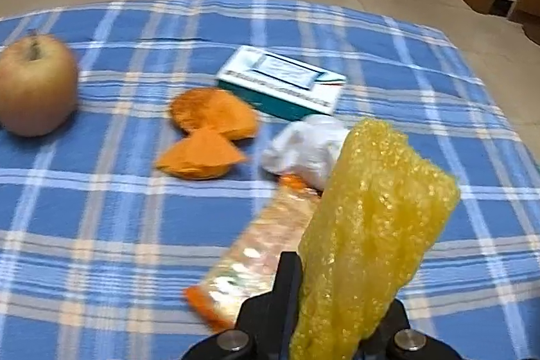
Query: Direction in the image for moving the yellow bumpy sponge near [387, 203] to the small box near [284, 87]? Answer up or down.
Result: up
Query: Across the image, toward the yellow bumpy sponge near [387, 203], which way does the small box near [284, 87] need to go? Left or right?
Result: right
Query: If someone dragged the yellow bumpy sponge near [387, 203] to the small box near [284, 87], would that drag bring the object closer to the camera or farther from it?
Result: farther
